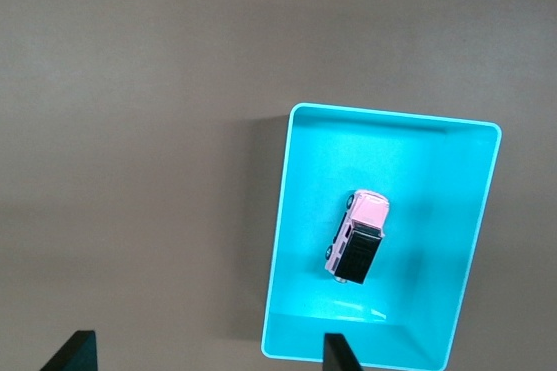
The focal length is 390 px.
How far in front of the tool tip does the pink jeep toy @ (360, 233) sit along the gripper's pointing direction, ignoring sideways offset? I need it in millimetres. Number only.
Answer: 344
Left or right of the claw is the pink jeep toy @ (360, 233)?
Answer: right
